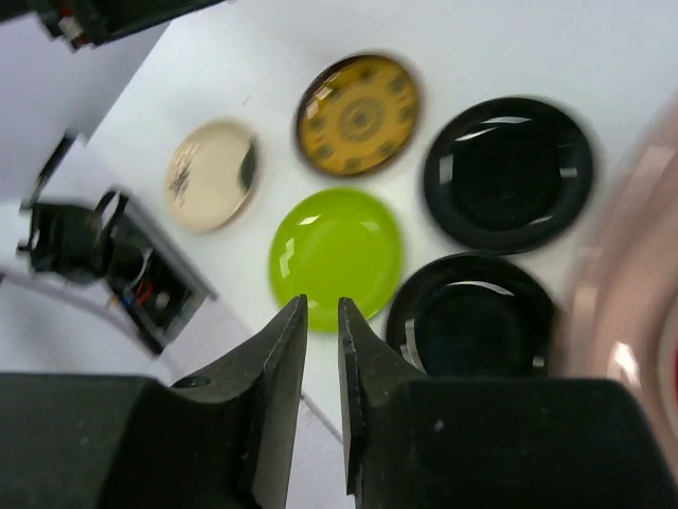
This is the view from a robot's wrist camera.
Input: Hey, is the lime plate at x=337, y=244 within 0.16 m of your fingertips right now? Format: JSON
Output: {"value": false}
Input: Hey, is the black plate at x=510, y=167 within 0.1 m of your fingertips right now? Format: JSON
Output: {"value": false}
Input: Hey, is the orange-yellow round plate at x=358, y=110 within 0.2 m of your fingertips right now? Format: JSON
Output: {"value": false}
